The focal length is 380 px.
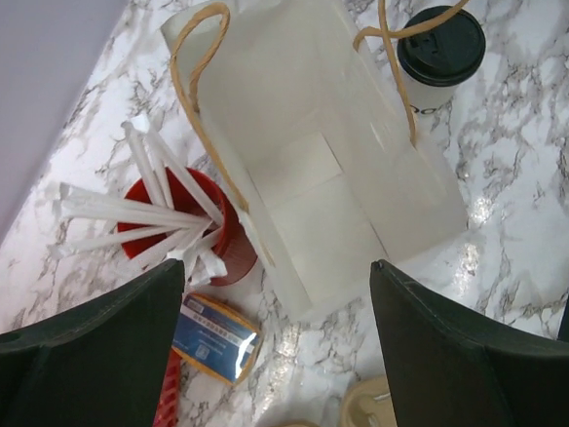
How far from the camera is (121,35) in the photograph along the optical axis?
1.944 ft

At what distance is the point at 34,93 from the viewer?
51.4 centimetres

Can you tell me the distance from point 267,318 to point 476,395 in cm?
42.2

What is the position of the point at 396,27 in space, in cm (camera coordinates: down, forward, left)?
(-26.2, 53.6, -15.7)

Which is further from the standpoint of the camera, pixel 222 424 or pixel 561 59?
pixel 561 59

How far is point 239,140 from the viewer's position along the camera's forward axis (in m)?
0.444

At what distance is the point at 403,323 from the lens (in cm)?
10.5

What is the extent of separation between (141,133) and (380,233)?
0.938 ft

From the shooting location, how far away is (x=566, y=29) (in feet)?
1.650

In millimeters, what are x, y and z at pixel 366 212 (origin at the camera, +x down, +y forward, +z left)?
(-2, 470, -102)

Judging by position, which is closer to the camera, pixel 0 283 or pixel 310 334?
pixel 310 334

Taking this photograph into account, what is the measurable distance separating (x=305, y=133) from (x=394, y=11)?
0.749 ft

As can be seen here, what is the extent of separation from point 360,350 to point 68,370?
1.372 ft

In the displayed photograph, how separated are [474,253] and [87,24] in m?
0.615

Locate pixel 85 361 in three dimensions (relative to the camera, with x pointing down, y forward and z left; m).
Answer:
(0.031, 0.079, 0.041)

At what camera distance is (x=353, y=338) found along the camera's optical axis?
45.2cm

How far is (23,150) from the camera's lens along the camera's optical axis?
20.77 inches

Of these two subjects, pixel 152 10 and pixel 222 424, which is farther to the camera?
pixel 152 10

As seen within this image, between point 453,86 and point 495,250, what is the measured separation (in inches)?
7.87

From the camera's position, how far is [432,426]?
83 mm

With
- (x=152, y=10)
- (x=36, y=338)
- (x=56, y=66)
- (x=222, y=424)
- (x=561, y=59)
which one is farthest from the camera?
(x=152, y=10)

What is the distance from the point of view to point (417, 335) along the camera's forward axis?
9.3 centimetres

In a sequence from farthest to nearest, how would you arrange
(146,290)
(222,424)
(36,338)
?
(222,424) → (146,290) → (36,338)
